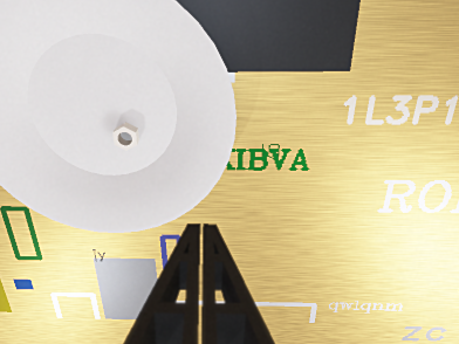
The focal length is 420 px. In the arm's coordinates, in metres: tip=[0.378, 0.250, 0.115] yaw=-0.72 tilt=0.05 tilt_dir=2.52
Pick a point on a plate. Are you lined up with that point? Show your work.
Plate: pixel (83, 84)
Spot straight below the gripper: (214, 98)
Error right in the image ≈ -0.071 m
Error up in the image ≈ 0.002 m
Image right, in the arm's axes = (cos(yaw), sin(yaw)) = (cos(-0.72), sin(-0.72)) = (0.752, -0.659)
Image up, in the arm's axes = (-sin(yaw), cos(yaw)) = (0.659, 0.752)
Move = error right × image right + error up × image up = -0.071 × (0.752, -0.659) + 0.002 × (0.659, 0.752) = (-0.052, 0.048) m
Target = tip + move = (0.378, 0.250) + (-0.052, 0.048) = (0.326, 0.298) m
Length of the move = √((-0.052)² + 0.048²) = 0.071 m
Lined up (within 0.02 m)? 0.071 ≥ 0.02, so no
